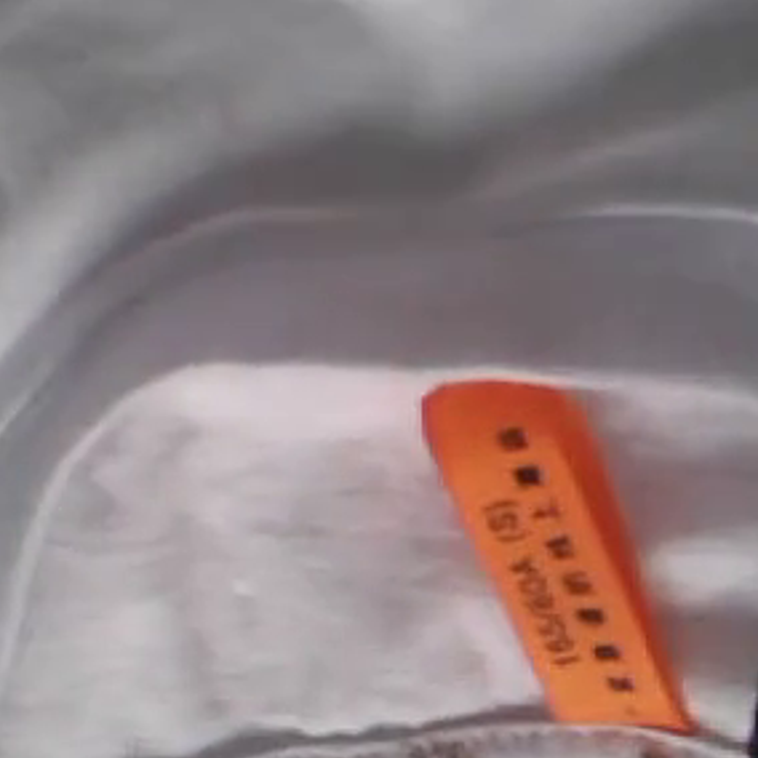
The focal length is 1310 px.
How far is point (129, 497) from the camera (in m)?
0.156
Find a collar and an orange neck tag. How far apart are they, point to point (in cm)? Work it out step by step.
Collar: pixel (262, 236), depth ≈ 14.5 cm
Orange neck tag: pixel (551, 548), depth ≈ 14.7 cm
Difference in the image plane ≈ 4.7 cm
Depth difference = 14.7 − 14.5 = 0.2 cm
Total distance = √(difference in the image plane² + depth difference²) = √(4.7² + 0.2²) = 4.7 cm
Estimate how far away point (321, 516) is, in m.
0.156
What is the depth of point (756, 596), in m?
0.153
